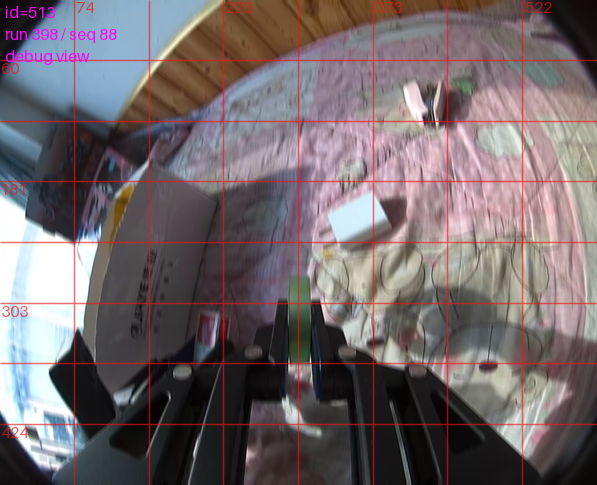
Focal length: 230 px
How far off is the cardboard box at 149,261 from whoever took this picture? 22.6 cm
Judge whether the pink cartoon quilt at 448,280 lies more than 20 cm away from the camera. no
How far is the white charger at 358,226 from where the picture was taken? 16.5 cm
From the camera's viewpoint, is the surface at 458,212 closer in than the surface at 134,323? yes
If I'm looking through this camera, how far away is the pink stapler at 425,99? 16.0 cm
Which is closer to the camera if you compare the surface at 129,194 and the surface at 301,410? the surface at 301,410
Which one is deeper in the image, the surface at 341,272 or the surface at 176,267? the surface at 176,267
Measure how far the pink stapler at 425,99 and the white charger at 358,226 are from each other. 14.8 cm
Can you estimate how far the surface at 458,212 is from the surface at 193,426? 19.8 cm
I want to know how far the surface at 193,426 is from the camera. 5.2 cm
